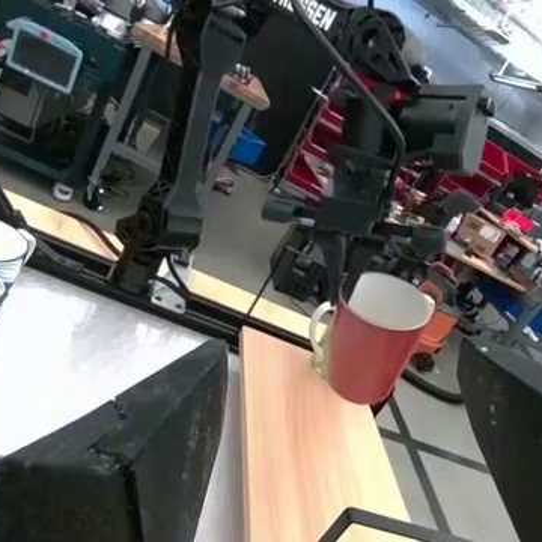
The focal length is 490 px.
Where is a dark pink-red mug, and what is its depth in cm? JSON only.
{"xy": [380, 359], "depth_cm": 50.1}
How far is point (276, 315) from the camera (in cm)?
84.2
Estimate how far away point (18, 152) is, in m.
2.543
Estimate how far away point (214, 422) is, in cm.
9.2
